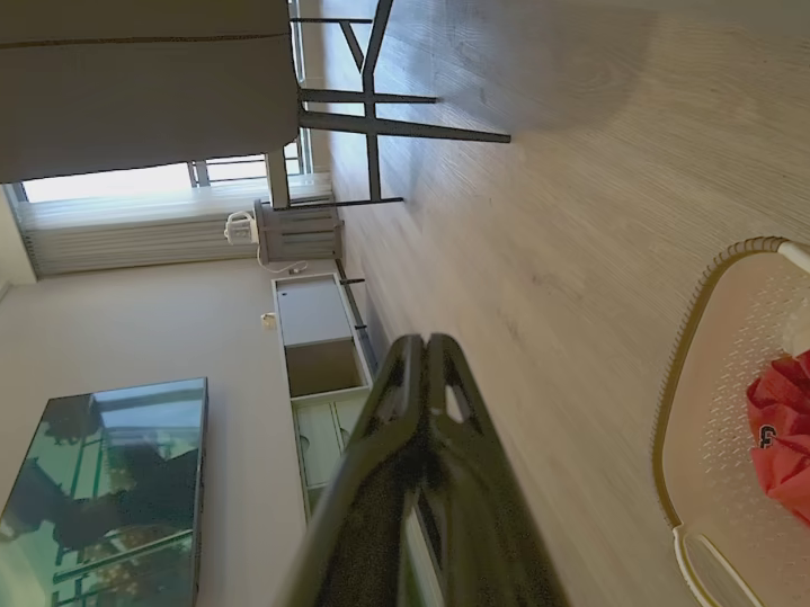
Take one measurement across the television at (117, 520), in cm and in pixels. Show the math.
Physical size ≈ 77.6 cm
Endpoints: (2, 515), (199, 525)
Size in pixels = √((199 - 2)² + (525 - 515)²) = 197 px
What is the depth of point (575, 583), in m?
1.049
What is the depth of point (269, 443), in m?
2.483
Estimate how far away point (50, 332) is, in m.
3.187
